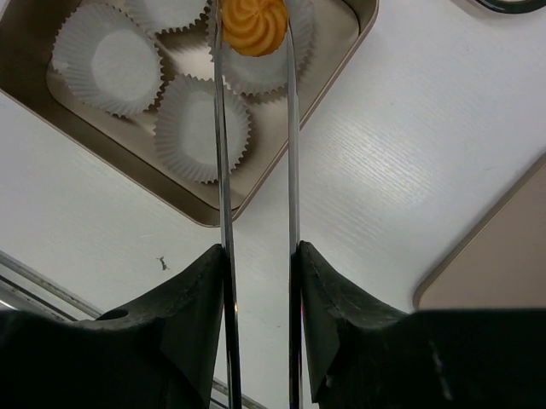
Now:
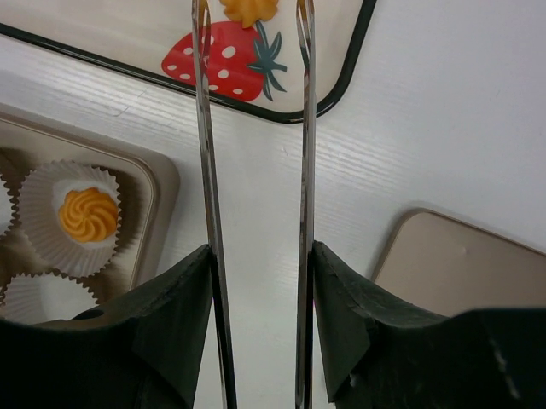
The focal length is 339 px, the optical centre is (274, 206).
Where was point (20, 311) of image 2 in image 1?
[169, 113]
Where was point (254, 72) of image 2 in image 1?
out of view
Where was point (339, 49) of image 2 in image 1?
out of view
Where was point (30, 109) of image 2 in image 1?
out of view
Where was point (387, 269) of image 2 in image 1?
[516, 198]
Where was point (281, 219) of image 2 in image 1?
[436, 113]
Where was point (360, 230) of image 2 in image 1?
[505, 150]
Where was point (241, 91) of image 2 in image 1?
out of view
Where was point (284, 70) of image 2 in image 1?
out of view
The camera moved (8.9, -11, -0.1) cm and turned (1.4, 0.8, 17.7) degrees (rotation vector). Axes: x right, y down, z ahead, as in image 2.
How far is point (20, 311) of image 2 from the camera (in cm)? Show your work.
In image 1: (169, 113)
Lens distortion: small
Without the rotation = (169, 113) rotated by (-1.4, -0.8, -17.7) degrees = (142, 158)
Parallax in y = 158 − 311 = -153 px
Pixels from centre = 158 − 206 = -48 px
Depth = (focal length × move down − pixels from centre × move ahead) / parallax = (339 × (-11) − (-48) × (-0.1)) / (-153) = (-3729 − 4.8) / (-153) = -3733.8 / (-153) = 24.4 cm
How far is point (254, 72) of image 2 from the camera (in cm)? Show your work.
In image 1: out of view, so can't triangulate
Depth ≈ 24.1 cm
